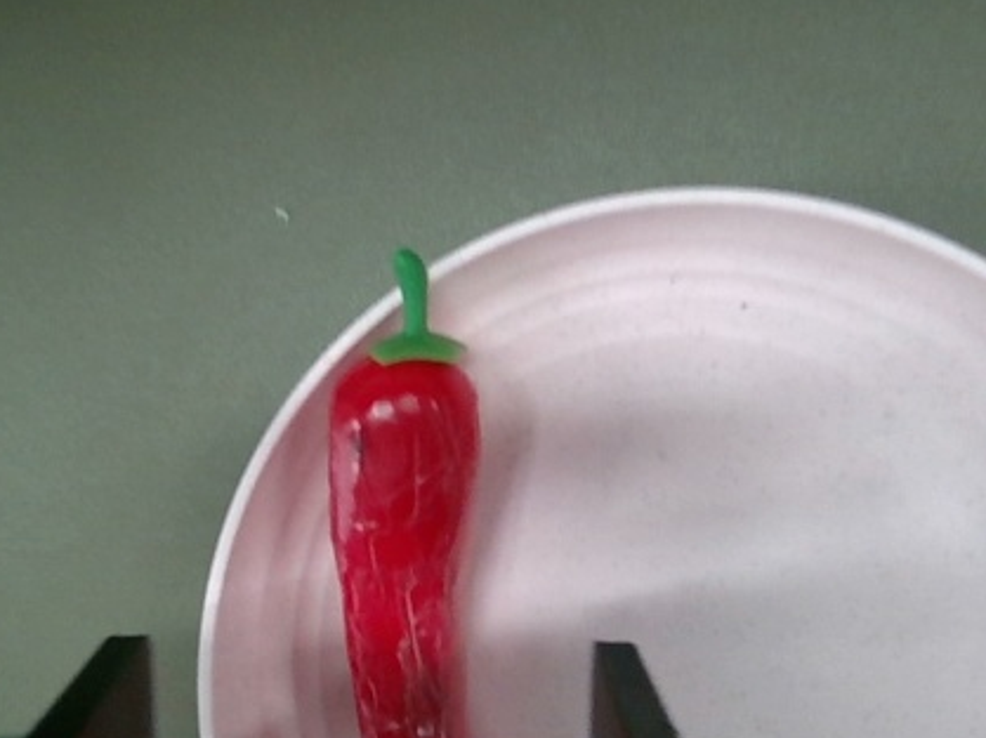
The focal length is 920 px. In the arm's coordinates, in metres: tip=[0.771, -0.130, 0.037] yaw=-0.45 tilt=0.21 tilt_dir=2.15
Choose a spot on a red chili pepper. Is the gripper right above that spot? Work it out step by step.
Red chili pepper: at (411, 600)
Spot straight below the gripper: (387, 649)
Gap right in the picture ≈ 0.005 m
Gap up in the picture ≈ 0.009 m
Picture right, in the arm's axes = (cos(yaw), sin(yaw)) = (cos(-0.45), sin(-0.45)) = (0.900, -0.435)
Picture up, in the arm's axes = (-sin(yaw), cos(yaw)) = (0.435, 0.900)
Move = gap right · picture right + gap up · picture up = 0.005 · (0.900, -0.435) + 0.009 · (0.435, 0.900) = (0.008, 0.006) m
Goal = tip + move = (0.771, -0.130) + (0.008, 0.006) = (0.779, -0.124) m
Distance to move = √(0.008² + 0.006²) = 0.010 m
Lined up (within 0.02 m)? 0.010 < 0.02, so yes
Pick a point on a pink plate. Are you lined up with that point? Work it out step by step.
Pink plate: at (800, 529)
Spot straight below the gripper: (387, 649)
Gap right in the picture ≈ 0.081 m
Gap up in the picture ≈ 0.019 m
Picture right, in the arm's axes = (cos(yaw), sin(yaw)) = (cos(-0.45), sin(-0.45)) = (0.900, -0.435)
Picture up, in the arm's axes = (-sin(yaw), cos(yaw)) = (0.435, 0.900)
Move = gap right · picture right + gap up · picture up = 0.081 · (0.900, -0.435) + 0.019 · (0.435, 0.900) = (0.081, -0.018) m
Goal = tip + move = (0.771, -0.130) + (0.081, -0.018) = (0.852, -0.148) m
Distance to move = √(0.081² + (-0.018)²) = 0.083 m
Lined up (within 0.02 m)? 0.083 ≥ 0.02, so no
